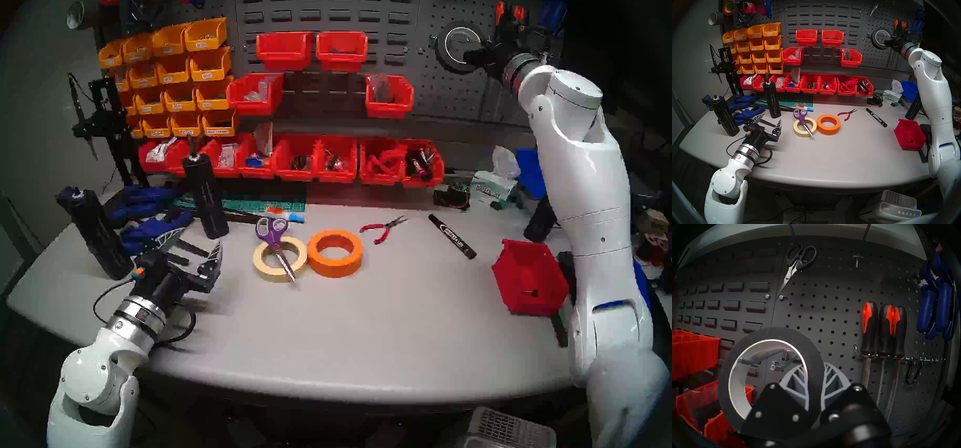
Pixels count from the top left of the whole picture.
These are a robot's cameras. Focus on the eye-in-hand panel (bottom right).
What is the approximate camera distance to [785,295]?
0.25 metres

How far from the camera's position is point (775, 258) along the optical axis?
255mm

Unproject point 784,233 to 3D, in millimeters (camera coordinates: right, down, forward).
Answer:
(-83, -275, 251)

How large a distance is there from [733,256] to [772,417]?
41.5 centimetres

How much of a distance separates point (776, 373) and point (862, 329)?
216 millimetres

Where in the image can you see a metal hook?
(765, 357)

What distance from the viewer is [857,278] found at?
238 millimetres

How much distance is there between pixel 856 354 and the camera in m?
0.23

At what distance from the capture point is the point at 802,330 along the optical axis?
243 millimetres

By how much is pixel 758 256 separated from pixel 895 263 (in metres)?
0.36

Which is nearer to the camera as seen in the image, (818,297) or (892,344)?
(892,344)

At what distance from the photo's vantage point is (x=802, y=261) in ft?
0.62

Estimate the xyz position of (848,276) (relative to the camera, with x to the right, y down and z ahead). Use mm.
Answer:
(77, -134, 240)

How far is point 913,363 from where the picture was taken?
0.722 ft

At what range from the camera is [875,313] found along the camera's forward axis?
0.20 meters

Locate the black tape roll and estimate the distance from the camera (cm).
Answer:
(772,374), 24.4 cm

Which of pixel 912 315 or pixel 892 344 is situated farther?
pixel 912 315

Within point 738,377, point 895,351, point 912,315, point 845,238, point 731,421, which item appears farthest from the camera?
point 845,238

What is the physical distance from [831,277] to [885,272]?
0.431 ft
